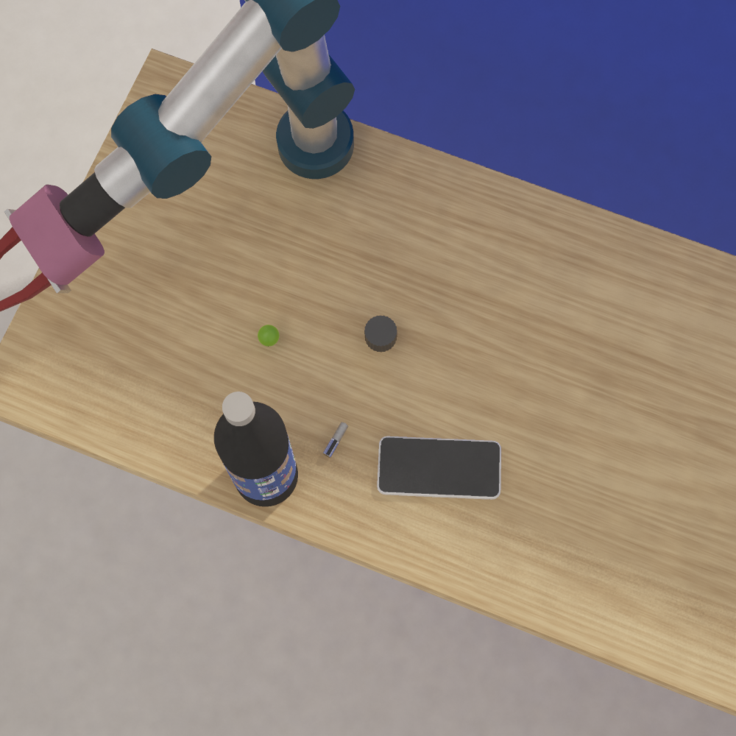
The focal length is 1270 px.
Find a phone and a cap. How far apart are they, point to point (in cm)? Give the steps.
Phone: pixel (439, 467), depth ≈ 149.2 cm
Cap: pixel (380, 333), depth ≈ 152.7 cm
Difference across the image ≈ 17.3 cm
Depth difference = 152.7 − 149.2 = 3.5 cm
Straight-line distance = √(difference across the image² + depth difference²) = √(17.3² + 3.5²) = 17.7 cm
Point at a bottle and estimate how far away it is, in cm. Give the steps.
Position in the image: (255, 450)
Edge pixels: (223, 464), (286, 432)
Size in pixels = √((286 − 223)² + (464 − 432)²) = 71 px
True size ≈ 7.2 cm
Depth = focal length × true size ÷ size in pixels = 1270 × 7.2 ÷ 71 = 128.8 cm
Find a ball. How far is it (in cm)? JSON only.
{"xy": [268, 335], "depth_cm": 152.6}
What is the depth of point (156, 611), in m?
2.390
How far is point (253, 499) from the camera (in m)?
1.456
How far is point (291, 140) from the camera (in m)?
1.594
